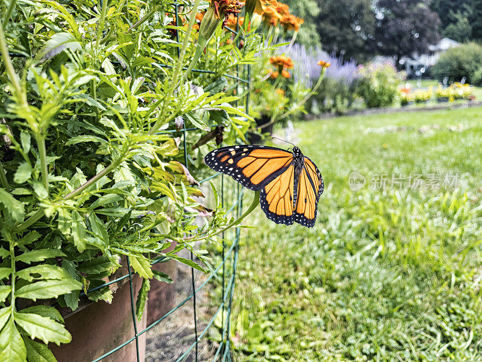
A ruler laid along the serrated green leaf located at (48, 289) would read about 38 mm.
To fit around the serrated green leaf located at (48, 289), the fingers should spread 10 mm.
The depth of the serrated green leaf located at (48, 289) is 254 mm.
